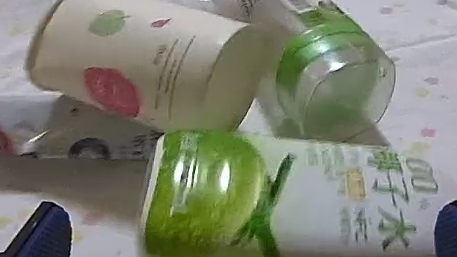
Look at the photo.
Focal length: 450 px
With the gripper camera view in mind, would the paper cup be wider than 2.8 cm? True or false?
true

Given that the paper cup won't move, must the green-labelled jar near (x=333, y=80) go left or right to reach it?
left

